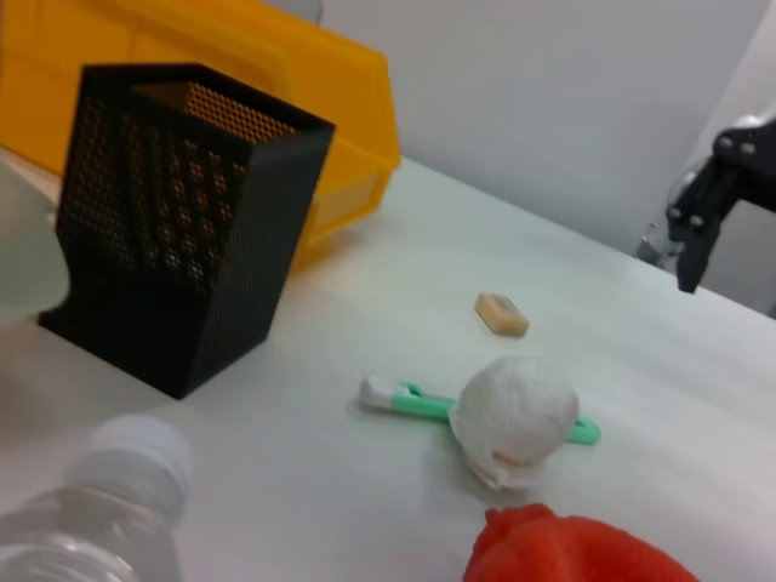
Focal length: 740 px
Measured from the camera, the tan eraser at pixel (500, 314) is 44.7cm away.
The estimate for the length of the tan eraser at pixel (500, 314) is 3.7cm.
